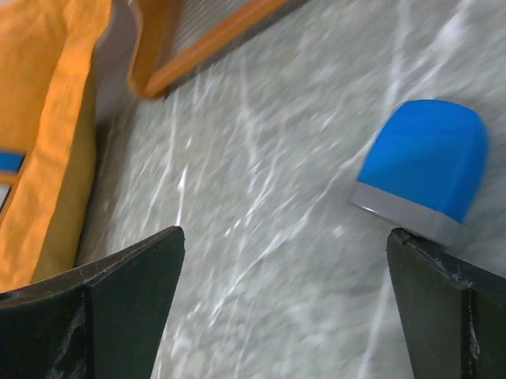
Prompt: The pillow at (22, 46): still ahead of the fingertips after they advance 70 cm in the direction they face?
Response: No

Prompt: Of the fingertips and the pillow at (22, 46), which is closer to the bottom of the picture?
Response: The fingertips

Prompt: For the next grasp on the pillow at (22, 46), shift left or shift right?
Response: left

